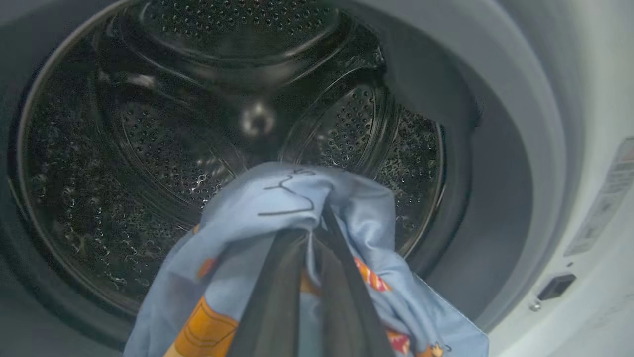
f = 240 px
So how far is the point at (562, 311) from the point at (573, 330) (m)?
They're about 0.019 m apart.
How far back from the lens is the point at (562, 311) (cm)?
Maybe 14.9 cm.
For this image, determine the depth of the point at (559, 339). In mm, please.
The point at (559, 339) sits about 155 mm away.
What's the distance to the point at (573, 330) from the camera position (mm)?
150 mm.
